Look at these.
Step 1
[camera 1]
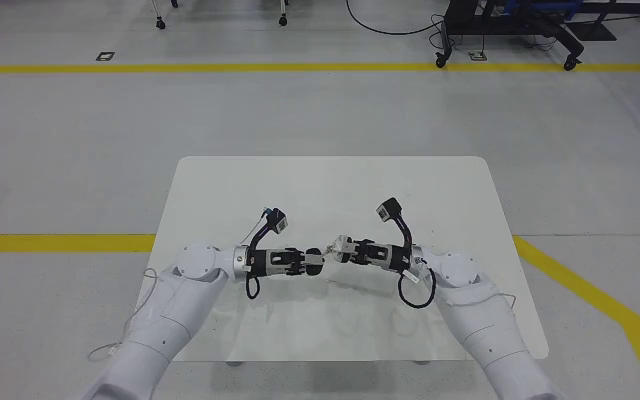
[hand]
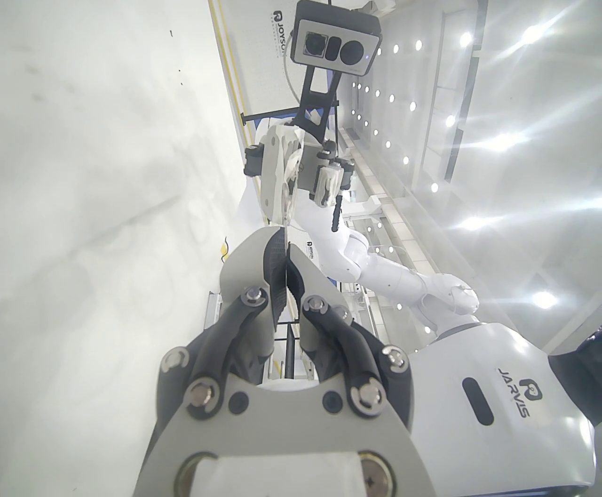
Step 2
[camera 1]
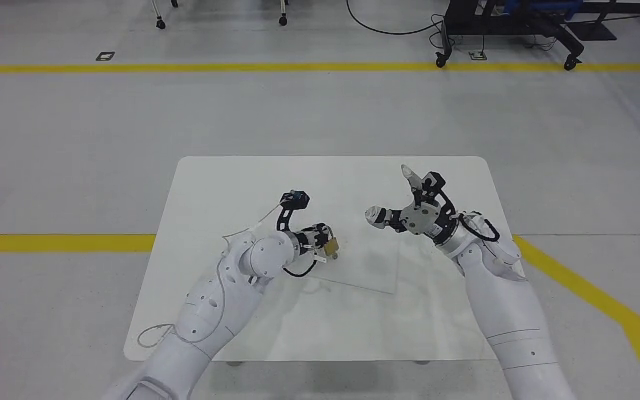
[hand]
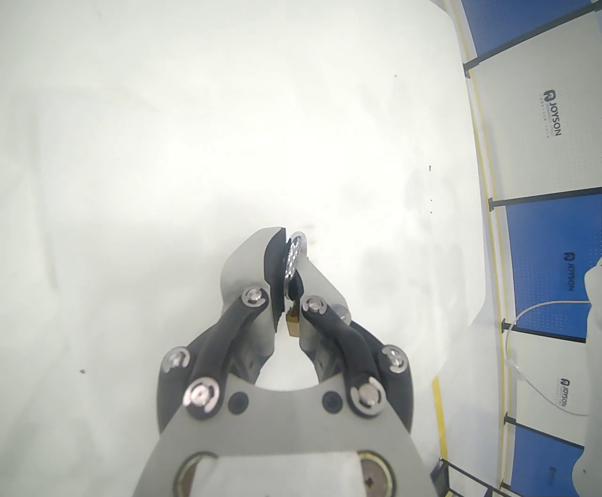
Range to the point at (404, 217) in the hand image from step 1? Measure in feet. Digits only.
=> 19
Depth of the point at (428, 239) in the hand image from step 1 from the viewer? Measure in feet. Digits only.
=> 17
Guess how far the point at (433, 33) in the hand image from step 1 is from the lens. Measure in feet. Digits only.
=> 12
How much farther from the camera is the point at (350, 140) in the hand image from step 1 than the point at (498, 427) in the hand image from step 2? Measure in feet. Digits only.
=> 14
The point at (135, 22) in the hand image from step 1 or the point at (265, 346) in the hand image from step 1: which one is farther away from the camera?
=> point at (135, 22) in the hand image from step 1
